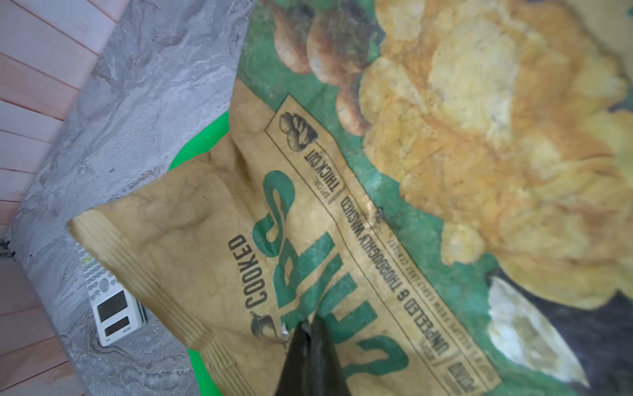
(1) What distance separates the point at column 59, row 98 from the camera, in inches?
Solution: 15.3 in.
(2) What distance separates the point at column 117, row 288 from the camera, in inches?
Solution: 11.8 in.
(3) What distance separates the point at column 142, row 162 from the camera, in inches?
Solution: 12.6 in.
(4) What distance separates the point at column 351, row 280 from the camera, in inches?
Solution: 3.8 in.
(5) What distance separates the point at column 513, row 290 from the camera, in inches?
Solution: 2.9 in.
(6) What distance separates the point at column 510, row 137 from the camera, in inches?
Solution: 2.8 in.
